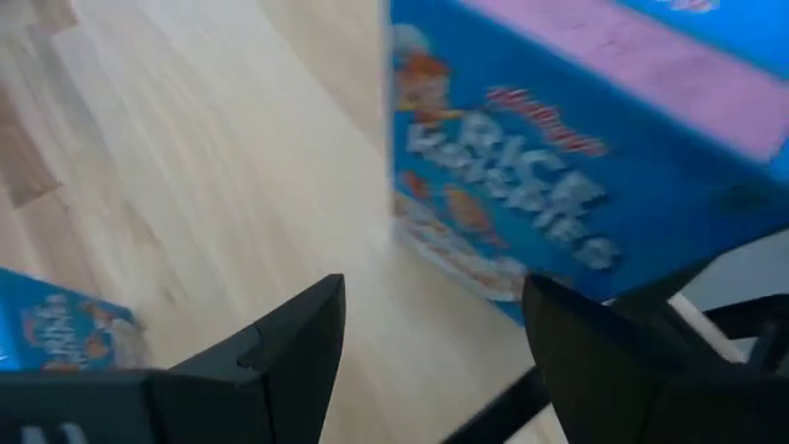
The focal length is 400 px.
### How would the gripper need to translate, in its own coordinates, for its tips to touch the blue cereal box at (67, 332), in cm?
Travel 19.7cm left, 7.9cm down and 9.0cm forward.

